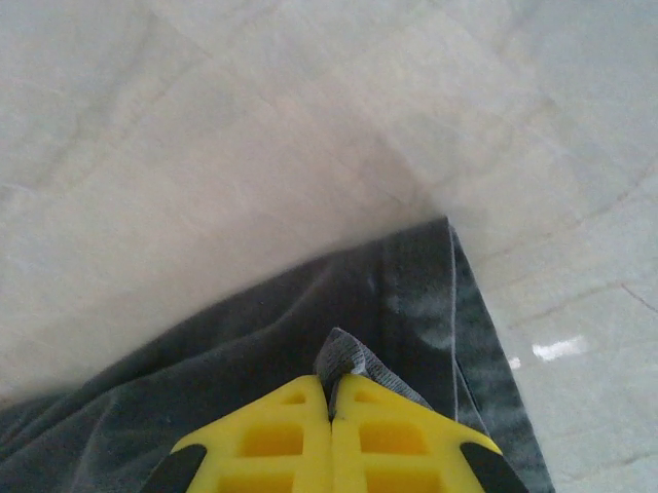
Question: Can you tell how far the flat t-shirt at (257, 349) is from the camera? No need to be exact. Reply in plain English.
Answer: The camera is 6 inches from the flat t-shirt at (257, 349).

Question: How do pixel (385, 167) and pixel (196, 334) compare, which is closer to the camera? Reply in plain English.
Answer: Looks like pixel (385, 167).

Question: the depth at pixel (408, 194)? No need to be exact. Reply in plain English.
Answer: 6 inches from the camera.

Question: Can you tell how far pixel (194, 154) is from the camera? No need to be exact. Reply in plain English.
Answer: Depth: 6 inches.

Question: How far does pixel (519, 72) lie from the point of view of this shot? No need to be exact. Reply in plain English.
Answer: It's about 5 inches away.

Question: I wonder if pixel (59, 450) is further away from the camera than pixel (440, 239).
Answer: Yep.

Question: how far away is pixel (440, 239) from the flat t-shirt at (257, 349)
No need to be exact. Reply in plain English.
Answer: 3 inches or so.

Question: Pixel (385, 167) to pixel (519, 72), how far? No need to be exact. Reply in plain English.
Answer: They're about 2 inches apart.

